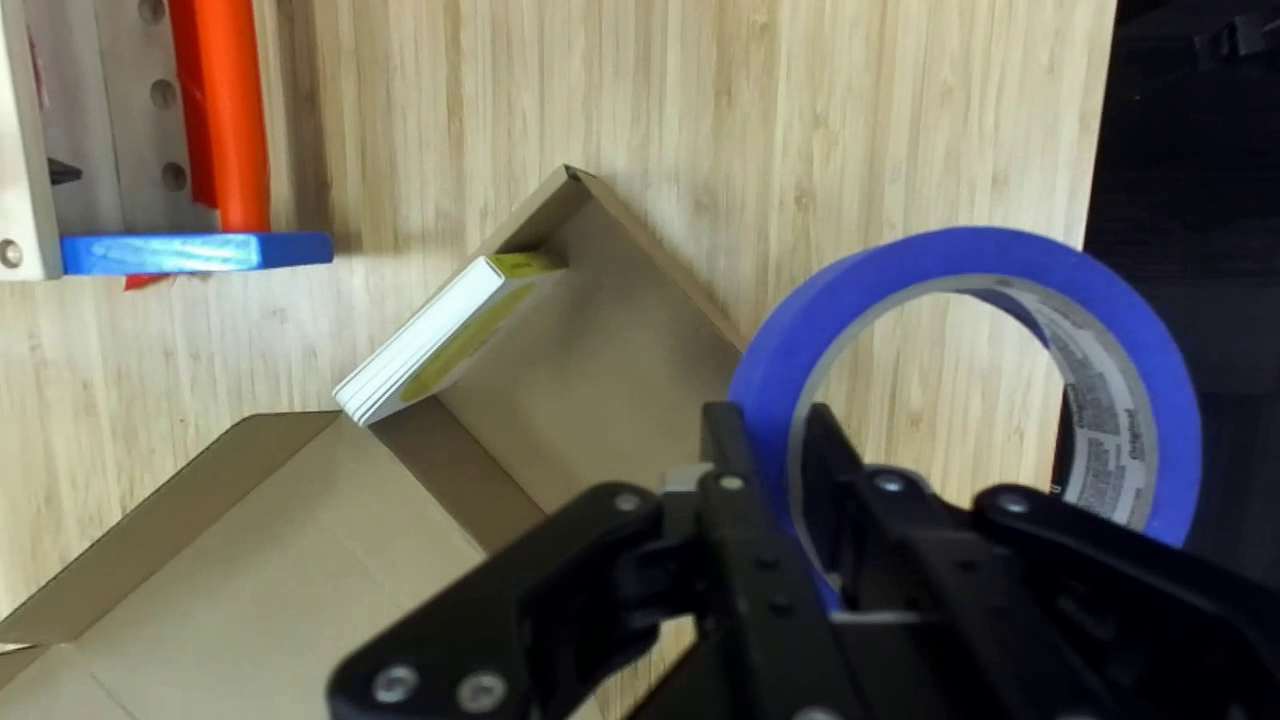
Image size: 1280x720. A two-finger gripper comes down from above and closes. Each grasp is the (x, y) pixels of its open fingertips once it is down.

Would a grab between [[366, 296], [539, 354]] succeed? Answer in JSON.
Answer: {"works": true}

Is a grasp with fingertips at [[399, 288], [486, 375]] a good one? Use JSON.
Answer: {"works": true}

